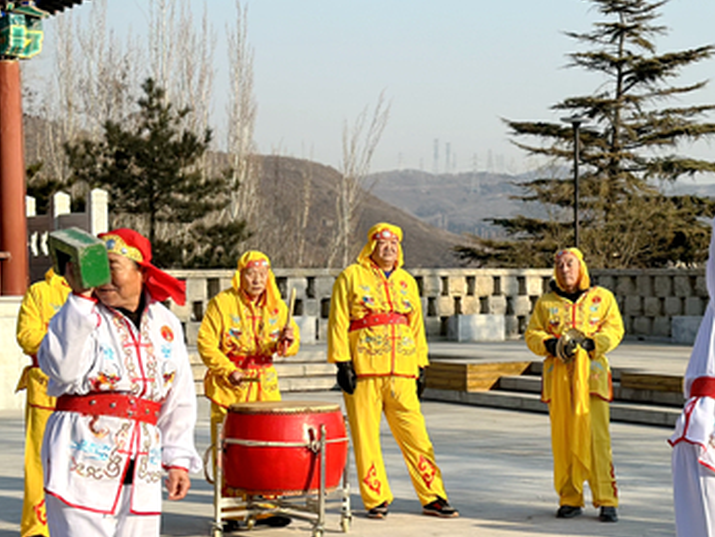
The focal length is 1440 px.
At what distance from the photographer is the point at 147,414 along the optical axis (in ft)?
17.7

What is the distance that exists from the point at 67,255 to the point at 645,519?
5.41m

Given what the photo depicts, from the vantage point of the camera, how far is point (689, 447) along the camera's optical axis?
5.07 meters

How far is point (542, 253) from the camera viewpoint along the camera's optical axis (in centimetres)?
4318

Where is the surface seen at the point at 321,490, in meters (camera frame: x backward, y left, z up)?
(-8.72, 0.22, -1.35)

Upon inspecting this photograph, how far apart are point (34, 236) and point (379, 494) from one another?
12837 millimetres

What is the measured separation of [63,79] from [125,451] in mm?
39145

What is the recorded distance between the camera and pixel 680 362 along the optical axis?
19.9 metres

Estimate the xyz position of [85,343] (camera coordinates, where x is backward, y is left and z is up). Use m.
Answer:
(-5.25, 0.97, -0.27)

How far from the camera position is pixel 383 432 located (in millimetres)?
15112

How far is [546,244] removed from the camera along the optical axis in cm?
4362

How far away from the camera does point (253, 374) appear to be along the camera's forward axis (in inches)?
372

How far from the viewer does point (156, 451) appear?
17.7 ft

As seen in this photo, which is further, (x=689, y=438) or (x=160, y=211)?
(x=160, y=211)

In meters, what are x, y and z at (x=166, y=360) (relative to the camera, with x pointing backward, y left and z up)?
(-5.47, 0.71, -0.35)

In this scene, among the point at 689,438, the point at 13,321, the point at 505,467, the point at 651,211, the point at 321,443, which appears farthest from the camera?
the point at 651,211

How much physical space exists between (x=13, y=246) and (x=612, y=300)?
10518 mm

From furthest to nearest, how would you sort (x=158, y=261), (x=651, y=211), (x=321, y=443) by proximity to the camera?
1. (x=651, y=211)
2. (x=158, y=261)
3. (x=321, y=443)

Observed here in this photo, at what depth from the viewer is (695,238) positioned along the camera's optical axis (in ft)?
143

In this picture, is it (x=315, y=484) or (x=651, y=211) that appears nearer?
(x=315, y=484)

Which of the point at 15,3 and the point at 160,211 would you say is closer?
the point at 15,3

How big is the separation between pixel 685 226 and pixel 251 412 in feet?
120

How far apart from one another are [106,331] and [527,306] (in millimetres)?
22434
